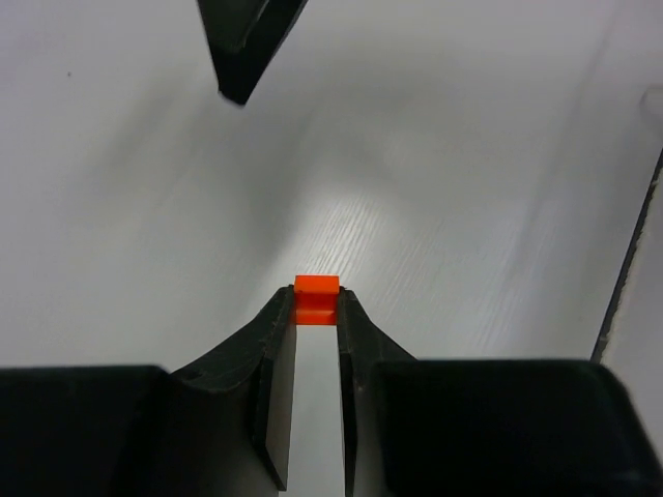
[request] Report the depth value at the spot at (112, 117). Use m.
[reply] About 0.368 meters.
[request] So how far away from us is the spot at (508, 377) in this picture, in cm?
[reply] About 3.3 centimeters.
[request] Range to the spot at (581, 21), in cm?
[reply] About 43.0 centimeters.
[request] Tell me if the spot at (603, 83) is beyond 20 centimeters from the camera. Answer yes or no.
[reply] Yes.
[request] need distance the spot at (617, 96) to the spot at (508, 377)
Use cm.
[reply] About 49.2 centimeters.
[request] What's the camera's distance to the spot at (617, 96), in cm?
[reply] About 40.8 centimeters.
